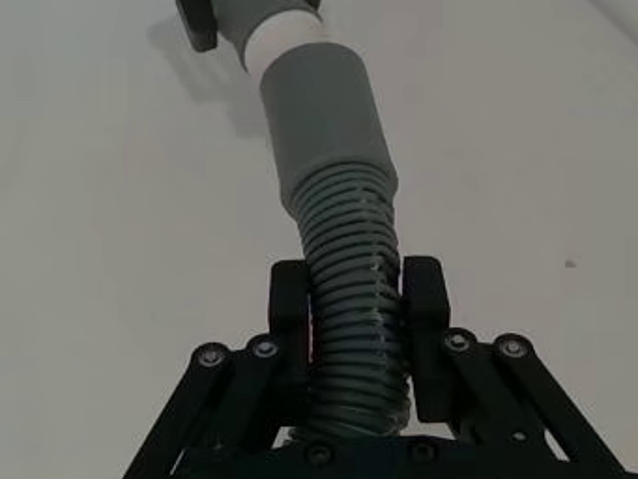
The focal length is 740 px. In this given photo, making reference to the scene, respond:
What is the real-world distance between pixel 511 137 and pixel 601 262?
3.12 inches

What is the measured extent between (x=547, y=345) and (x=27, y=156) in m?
0.25

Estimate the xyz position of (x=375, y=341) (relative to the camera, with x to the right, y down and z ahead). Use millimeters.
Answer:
(12, 22, 159)

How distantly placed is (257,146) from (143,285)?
9.0 centimetres

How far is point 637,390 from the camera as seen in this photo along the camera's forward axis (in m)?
0.31

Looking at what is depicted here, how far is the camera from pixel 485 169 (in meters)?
0.37

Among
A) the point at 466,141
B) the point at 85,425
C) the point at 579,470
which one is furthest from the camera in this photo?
the point at 466,141

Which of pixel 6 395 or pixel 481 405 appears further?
pixel 6 395

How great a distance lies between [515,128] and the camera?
0.38 metres

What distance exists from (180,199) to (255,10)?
0.16 metres

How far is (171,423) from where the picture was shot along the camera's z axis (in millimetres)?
140

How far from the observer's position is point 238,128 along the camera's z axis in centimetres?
36.1

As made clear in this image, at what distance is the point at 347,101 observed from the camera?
0.18 m

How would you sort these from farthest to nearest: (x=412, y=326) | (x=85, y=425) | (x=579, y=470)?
1. (x=85, y=425)
2. (x=412, y=326)
3. (x=579, y=470)

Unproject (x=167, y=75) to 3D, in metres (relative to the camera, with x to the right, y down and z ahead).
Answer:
(-0.078, -0.084, 0.376)

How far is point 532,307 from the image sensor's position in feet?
1.08

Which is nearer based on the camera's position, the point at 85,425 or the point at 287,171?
the point at 287,171

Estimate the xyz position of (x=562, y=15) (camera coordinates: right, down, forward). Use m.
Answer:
(0.146, -0.135, 0.434)

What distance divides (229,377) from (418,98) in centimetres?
26.6

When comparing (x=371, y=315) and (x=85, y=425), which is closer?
(x=371, y=315)

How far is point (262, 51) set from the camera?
7.39 inches

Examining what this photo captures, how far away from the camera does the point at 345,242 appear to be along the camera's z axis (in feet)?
0.55

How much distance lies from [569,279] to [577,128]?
94 millimetres
